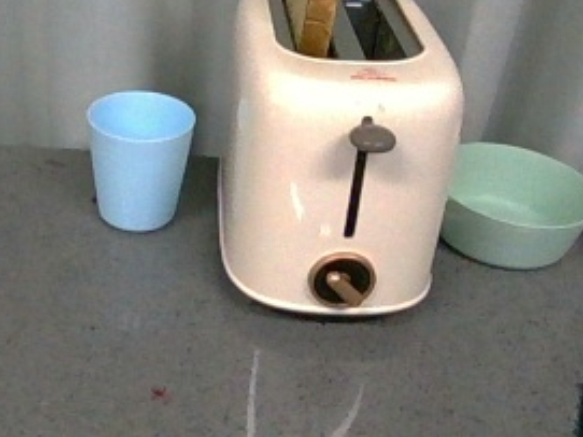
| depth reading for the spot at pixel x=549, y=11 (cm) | 72.8 |
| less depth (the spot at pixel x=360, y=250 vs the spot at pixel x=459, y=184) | spot at pixel x=360, y=250 |
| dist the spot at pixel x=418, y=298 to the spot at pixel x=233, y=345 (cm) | 12.3 |
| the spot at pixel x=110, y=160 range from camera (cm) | 59.1 |
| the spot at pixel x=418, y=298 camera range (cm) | 56.7 |
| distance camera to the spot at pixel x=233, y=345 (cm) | 53.2 |
